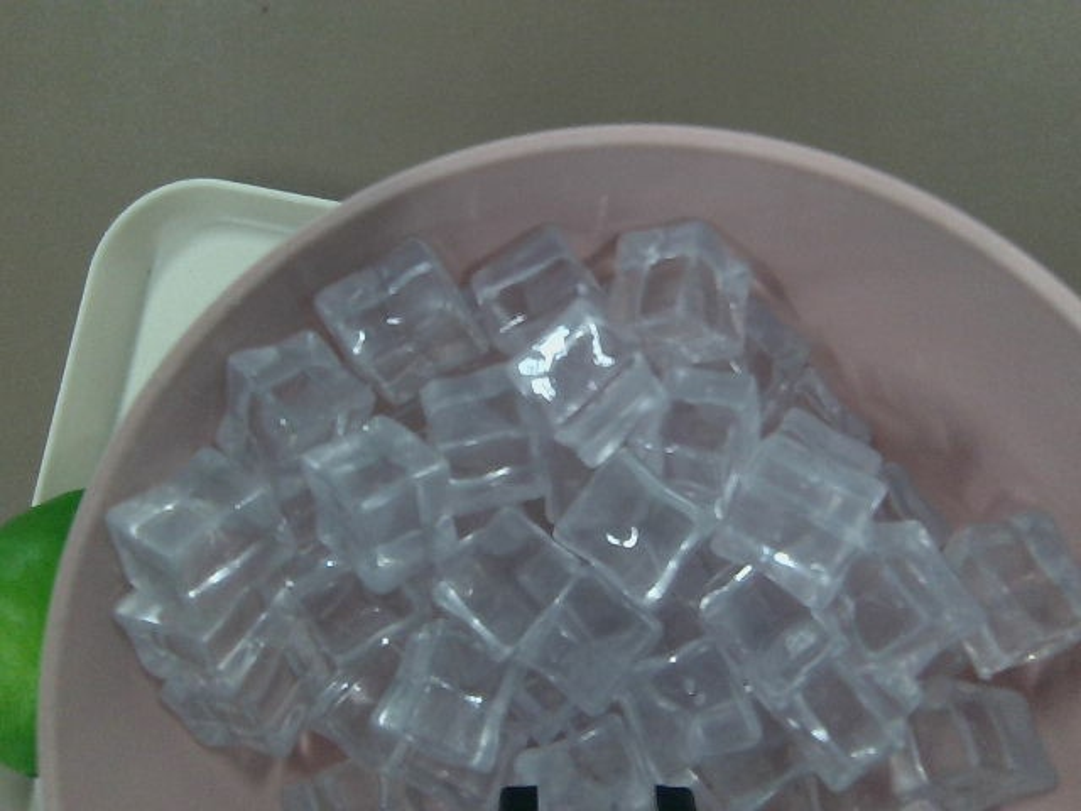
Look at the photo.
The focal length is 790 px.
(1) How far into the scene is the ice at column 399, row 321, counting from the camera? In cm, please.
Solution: 15.3 centimeters
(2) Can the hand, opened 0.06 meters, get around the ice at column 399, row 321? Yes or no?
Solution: yes
